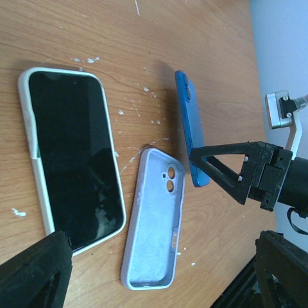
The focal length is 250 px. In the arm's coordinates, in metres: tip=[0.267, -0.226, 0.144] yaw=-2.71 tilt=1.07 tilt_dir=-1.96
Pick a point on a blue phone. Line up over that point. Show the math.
Blue phone: pixel (189, 128)
Where the gripper would land: (9, 228)
Offset right in the image ≈ 0.173 m
Offset up in the image ≈ 0.108 m
Image right, in the arm's axes = (cos(yaw), sin(yaw)) = (cos(-2.71), sin(-2.71)) = (-0.908, -0.418)
Image up, in the arm's axes = (-sin(yaw), cos(yaw)) = (0.418, -0.908)
Move = offset right × image right + offset up × image up = 0.173 × (-0.908, -0.418) + 0.108 × (0.418, -0.908) = (-0.112, -0.170) m
Goal = tip + move = (0.267, -0.226) + (-0.112, -0.170) = (0.155, -0.396) m
Distance to move = √((-0.112)² + (-0.170)²) = 0.204 m
Lined up already (within 0.02 m)? 0.204 ≥ 0.02, so no
